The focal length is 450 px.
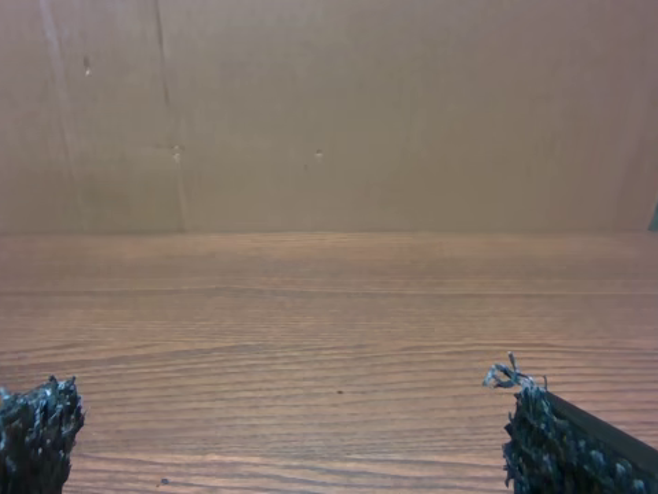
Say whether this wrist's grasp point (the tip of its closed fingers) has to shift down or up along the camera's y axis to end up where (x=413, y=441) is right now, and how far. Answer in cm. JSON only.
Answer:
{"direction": "down", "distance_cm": 10.1}

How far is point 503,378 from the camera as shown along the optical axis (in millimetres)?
374

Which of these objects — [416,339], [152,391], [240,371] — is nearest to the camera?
[152,391]

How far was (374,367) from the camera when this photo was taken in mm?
383

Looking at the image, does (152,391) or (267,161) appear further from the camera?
(267,161)

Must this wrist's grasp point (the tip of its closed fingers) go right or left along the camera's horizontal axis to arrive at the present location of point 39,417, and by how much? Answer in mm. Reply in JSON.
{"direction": "left", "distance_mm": 46}

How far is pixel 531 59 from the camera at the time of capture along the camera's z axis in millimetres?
555

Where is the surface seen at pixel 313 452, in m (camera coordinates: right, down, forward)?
(-0.011, 0.140, 0.303)

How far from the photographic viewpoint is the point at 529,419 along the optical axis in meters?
0.093

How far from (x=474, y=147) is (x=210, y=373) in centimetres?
44.1

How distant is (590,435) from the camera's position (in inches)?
2.98

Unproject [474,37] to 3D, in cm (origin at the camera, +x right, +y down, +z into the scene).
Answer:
(17.4, -25.1, 54.2)

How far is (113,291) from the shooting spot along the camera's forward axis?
0.482 meters

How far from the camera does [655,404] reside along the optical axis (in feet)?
1.157

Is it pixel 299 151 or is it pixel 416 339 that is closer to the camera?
pixel 416 339

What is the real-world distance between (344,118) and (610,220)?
15.94 inches

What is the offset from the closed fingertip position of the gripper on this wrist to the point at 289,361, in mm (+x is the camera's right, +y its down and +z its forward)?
(-28, 65, 290)

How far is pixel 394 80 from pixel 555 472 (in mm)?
536

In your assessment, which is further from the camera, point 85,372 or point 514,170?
point 514,170

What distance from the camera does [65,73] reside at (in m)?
0.536

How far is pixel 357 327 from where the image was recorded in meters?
0.434

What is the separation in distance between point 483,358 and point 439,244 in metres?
0.231

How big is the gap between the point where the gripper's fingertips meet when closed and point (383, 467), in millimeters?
231

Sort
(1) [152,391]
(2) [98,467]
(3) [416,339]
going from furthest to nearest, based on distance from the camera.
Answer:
(3) [416,339] → (1) [152,391] → (2) [98,467]

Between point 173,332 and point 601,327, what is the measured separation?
16.13 inches

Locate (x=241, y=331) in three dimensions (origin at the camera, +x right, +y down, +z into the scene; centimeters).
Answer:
(-8.4, 8.1, 42.2)

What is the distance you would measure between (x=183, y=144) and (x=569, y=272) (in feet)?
1.664
